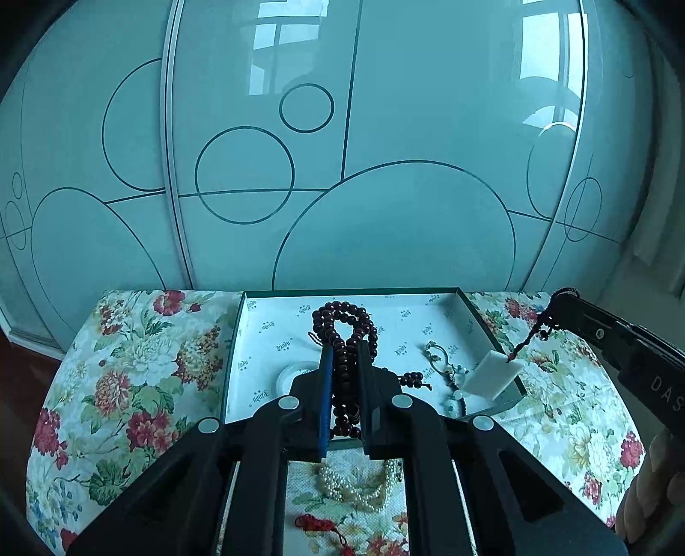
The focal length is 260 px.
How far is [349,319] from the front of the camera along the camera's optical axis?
0.479ft

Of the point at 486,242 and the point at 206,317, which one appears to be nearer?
the point at 206,317

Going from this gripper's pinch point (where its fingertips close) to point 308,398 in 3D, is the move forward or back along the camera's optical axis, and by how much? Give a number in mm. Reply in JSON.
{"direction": "back", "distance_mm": 46}

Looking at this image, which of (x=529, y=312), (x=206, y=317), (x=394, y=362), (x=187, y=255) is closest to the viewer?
(x=394, y=362)

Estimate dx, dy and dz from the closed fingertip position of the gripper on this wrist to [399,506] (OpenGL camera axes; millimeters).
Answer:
(49, -165, -41)

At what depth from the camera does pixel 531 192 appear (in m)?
0.387

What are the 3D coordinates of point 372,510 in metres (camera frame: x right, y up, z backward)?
(0.023, -0.193, -0.164)

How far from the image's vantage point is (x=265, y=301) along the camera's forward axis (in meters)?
0.352

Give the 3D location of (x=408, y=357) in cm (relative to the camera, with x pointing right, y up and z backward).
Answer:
(8.1, -9.1, -32.0)

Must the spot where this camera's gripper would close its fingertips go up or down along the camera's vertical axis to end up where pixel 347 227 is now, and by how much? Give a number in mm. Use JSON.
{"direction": "up", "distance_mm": 125}

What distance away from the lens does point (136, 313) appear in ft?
1.051

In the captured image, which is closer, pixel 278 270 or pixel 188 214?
pixel 188 214

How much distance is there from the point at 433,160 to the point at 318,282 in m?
0.275

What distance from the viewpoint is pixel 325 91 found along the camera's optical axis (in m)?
0.271

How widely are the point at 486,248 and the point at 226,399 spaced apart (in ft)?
1.603

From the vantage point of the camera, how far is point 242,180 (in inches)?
13.02

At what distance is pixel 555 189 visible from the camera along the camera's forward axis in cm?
38.4

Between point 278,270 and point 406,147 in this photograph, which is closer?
point 406,147

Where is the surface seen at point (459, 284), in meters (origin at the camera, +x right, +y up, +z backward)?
(0.230, 0.004, -0.496)

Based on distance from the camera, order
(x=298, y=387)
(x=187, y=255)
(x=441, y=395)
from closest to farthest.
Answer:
(x=298, y=387) < (x=441, y=395) < (x=187, y=255)

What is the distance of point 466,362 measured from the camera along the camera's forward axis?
1.037 ft

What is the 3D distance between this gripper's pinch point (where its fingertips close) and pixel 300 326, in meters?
0.225

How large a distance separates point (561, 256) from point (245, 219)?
2.517 ft

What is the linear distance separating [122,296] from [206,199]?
9.50 inches

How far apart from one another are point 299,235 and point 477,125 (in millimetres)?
335

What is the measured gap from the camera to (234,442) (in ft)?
0.211

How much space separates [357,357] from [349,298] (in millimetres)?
262
